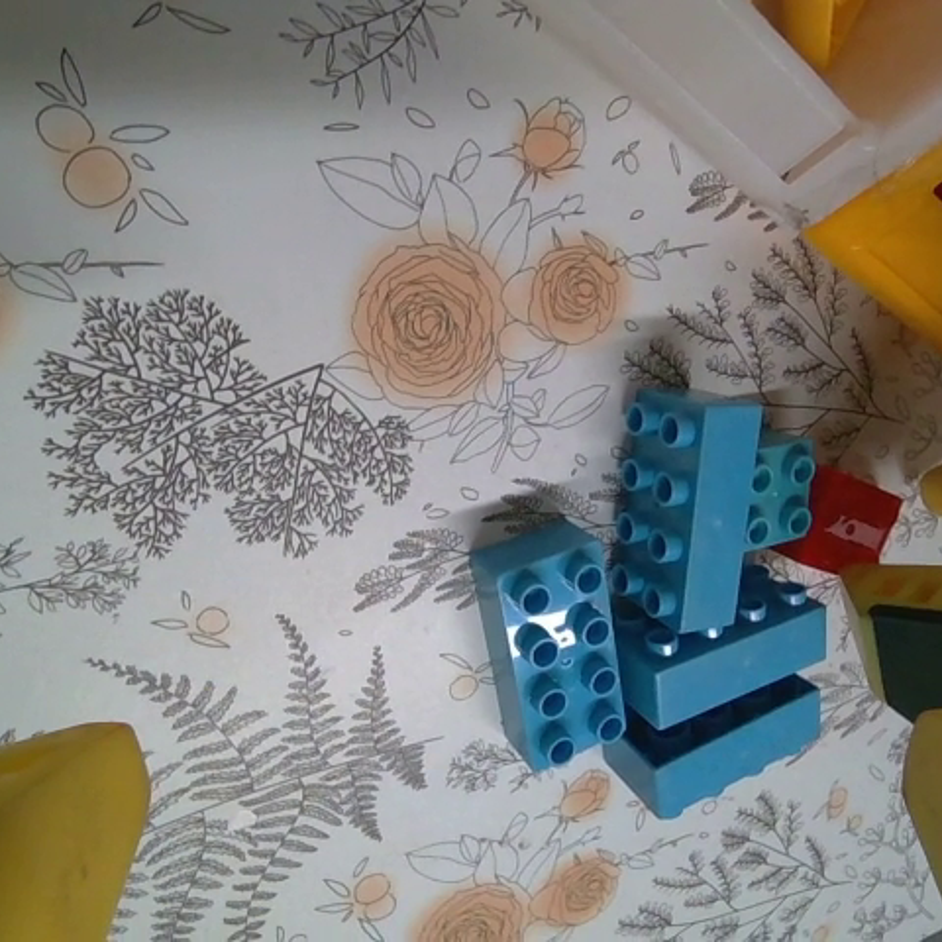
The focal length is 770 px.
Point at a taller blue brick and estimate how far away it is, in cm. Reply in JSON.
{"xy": [687, 471], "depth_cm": 20.2}
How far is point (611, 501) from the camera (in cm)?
22.8
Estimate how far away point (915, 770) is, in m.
0.092
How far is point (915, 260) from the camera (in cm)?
20.1
